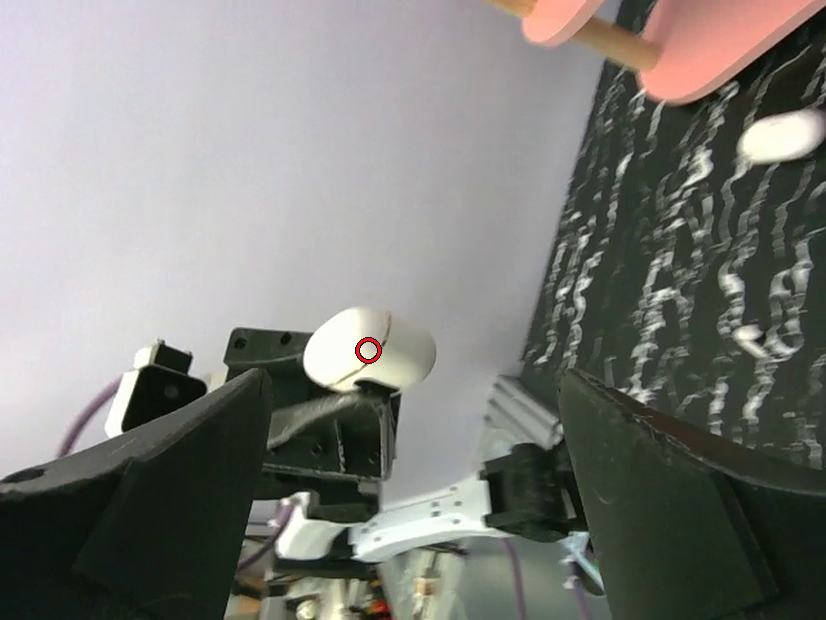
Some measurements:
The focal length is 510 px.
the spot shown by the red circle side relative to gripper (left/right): left
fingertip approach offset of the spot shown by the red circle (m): 0.027
